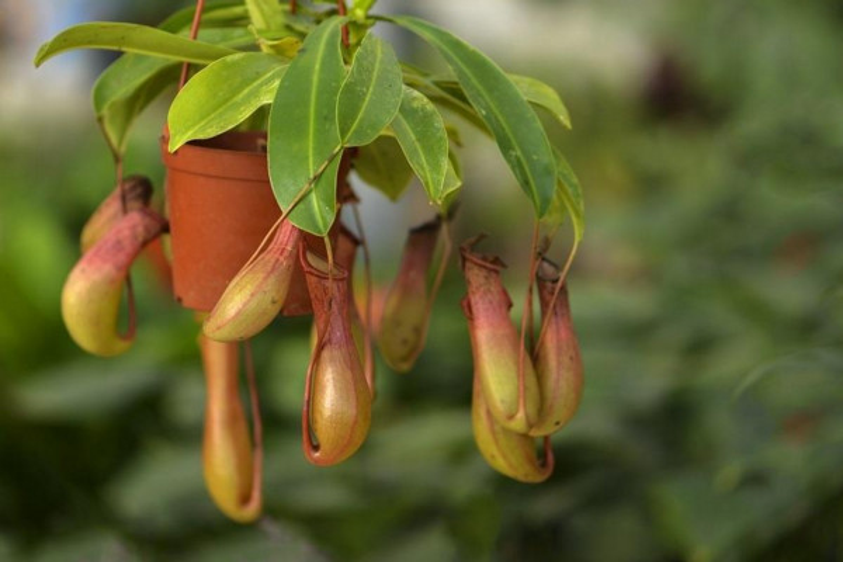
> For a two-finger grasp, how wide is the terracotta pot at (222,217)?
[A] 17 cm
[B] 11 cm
B
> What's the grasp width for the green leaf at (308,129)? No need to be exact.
4 cm
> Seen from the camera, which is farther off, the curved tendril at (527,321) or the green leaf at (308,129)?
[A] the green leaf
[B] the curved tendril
B
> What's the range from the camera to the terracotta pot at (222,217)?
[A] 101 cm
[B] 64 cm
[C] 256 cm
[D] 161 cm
A
